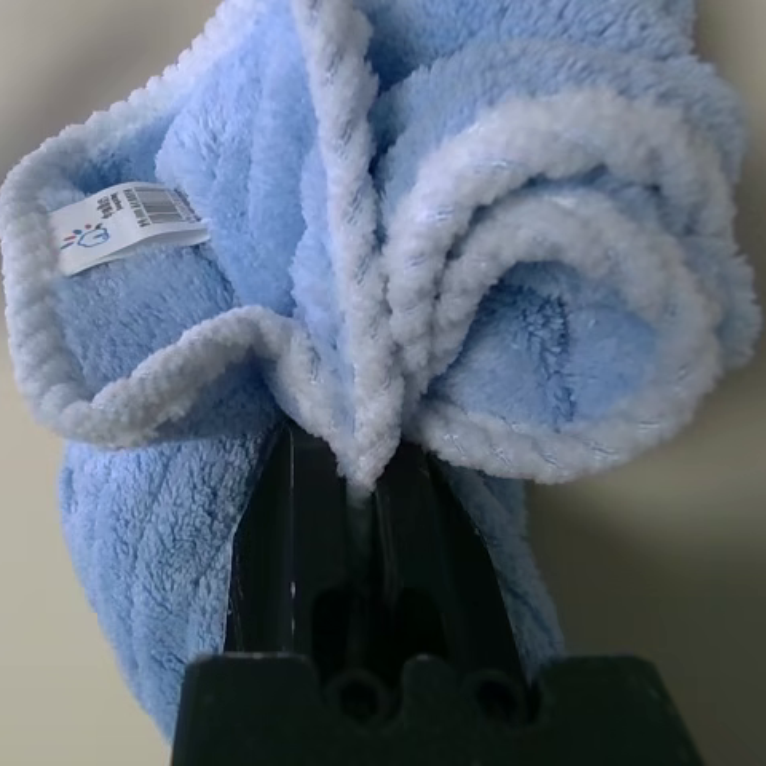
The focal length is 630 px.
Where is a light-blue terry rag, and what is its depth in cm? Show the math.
Location: (469, 256)
Edge pixels: (28, 397), (749, 270)
Span in pixels = √((749 - 28)² + (397 - 270)²) = 732 px
Actual span ≈ 10.1 cm
Distance from the camera = focal length · actual span / span in pixels = 630 · 10.1 / 732 = 8.7 cm
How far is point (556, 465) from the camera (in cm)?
9.1
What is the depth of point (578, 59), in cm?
8.2
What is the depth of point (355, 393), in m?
0.10
